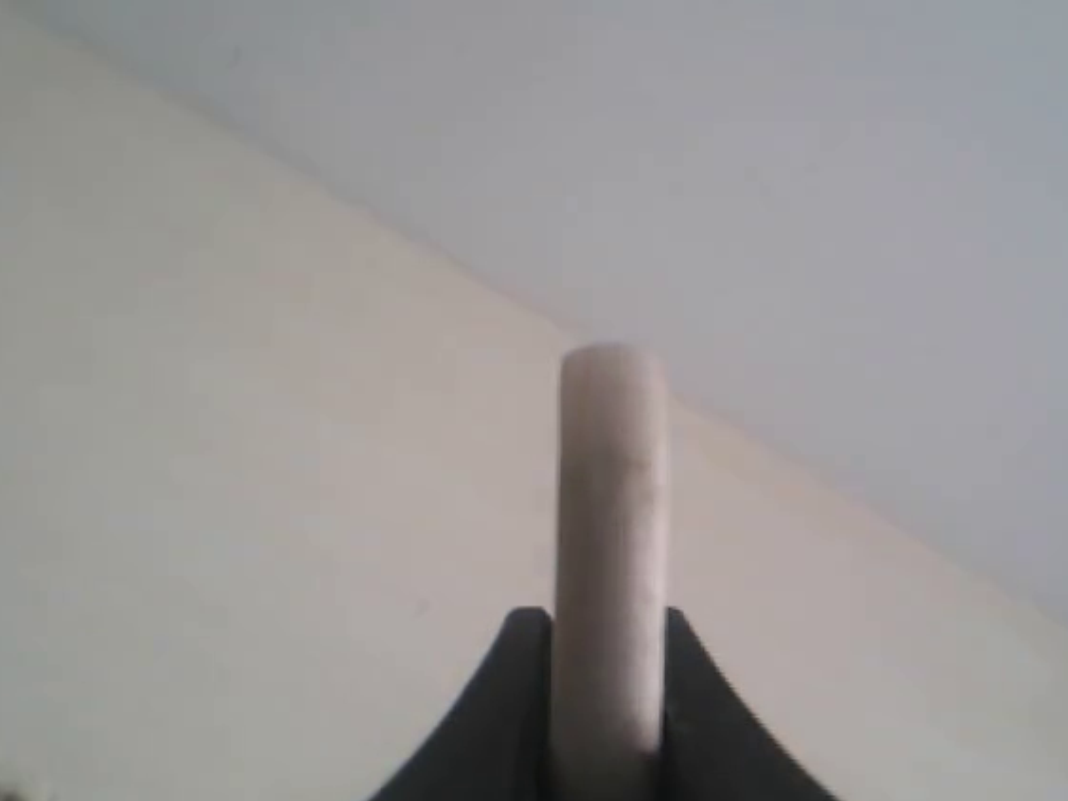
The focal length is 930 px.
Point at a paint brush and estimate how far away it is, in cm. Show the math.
Pixel: (610, 493)
Edges: (552, 625), (664, 628)
Size in pixels = √((664 - 552)² + (628 - 625)²) = 112 px
True size ≈ 1.1 cm
Depth = focal length · true size / size in pixels = 930 · 1.1 / 112 = 9.1 cm
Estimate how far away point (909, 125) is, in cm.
46.3
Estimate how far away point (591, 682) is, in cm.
8.8
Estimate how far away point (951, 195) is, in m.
0.489
